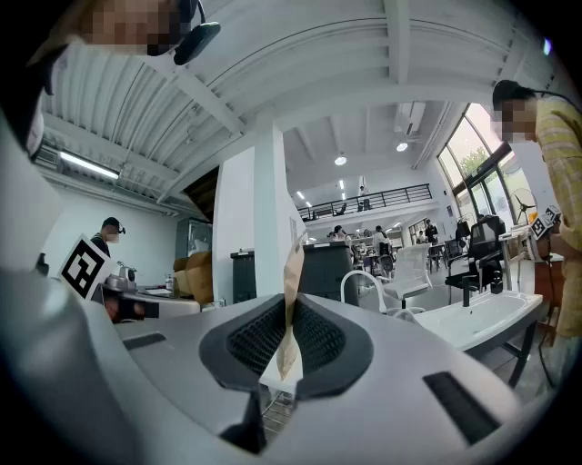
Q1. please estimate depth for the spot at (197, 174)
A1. 2.02 meters

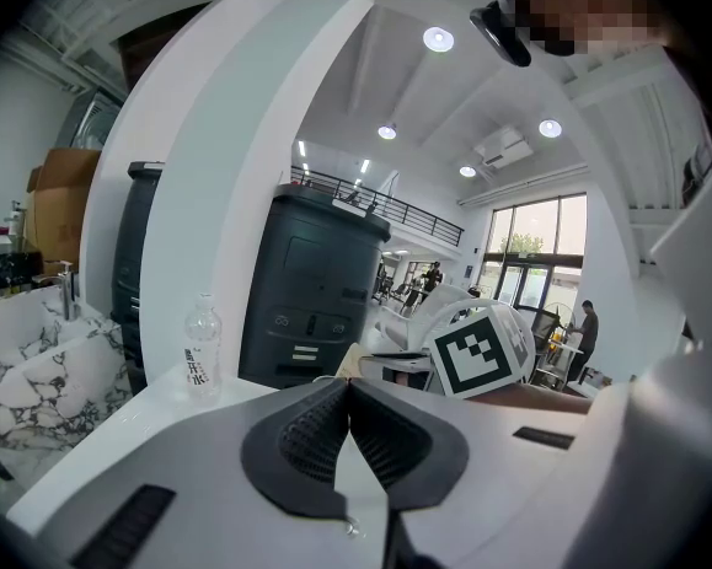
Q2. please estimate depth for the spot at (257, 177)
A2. 0.38 meters

